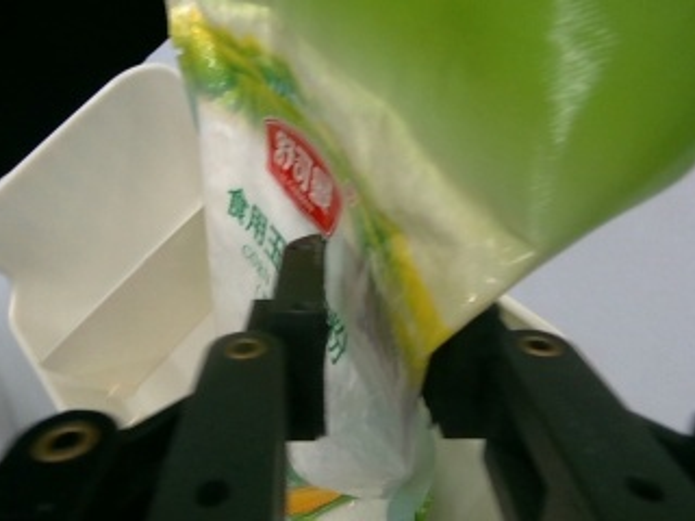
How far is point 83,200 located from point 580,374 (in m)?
0.239

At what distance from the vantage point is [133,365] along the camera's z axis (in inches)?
9.37

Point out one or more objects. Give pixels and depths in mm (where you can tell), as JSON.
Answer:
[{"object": "tray", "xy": [96, 272], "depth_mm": 256}, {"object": "divider wall", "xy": [122, 315], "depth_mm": 214}, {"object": "pouch", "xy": [335, 218]}]

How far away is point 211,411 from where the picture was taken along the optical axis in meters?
0.059

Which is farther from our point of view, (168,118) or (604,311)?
(168,118)

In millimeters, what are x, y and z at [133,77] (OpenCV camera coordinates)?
(-100, -86, 218)

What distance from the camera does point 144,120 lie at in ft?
0.761

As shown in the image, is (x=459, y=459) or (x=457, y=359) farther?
(x=459, y=459)

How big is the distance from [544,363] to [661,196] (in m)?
0.204

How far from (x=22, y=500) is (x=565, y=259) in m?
0.227

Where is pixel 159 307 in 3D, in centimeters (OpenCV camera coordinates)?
(-9.1, 2.3, 22.7)

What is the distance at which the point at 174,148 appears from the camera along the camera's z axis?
24.8cm

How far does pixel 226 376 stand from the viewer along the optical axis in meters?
0.065

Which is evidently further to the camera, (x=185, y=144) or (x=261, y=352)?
(x=185, y=144)

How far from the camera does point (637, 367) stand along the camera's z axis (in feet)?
0.658

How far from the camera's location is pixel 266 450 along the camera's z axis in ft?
0.174

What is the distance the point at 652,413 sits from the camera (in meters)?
0.192
